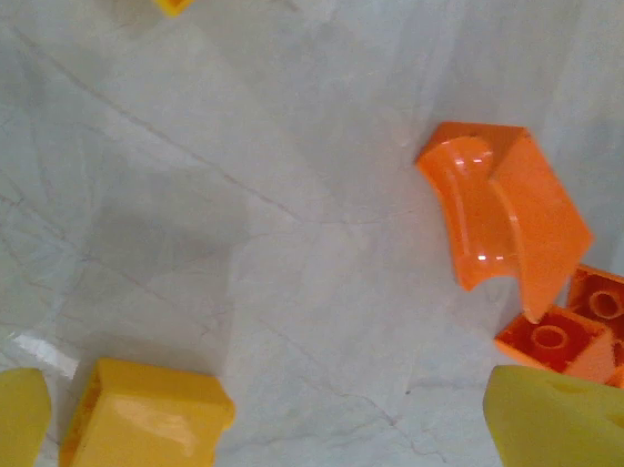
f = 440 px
Q1. If the photo were rotated 90 degrees clockwise, which would be further right: the orange curved lego near [514, 223] or the yellow lego near [149, 423]?
1: the orange curved lego
2: the yellow lego
A1. 1

Q2. If the orange curved lego near [514, 223] had been mistakenly moved to exactly where the yellow lego near [149, 423] is, which way would it need to go back in the image, left or right?
1: right
2: left
A2. 1

Q3. To move the view from the yellow lego near [149, 423] over to the orange curved lego near [514, 223], should the frame pan right or left?
1: left
2: right
A3. 2

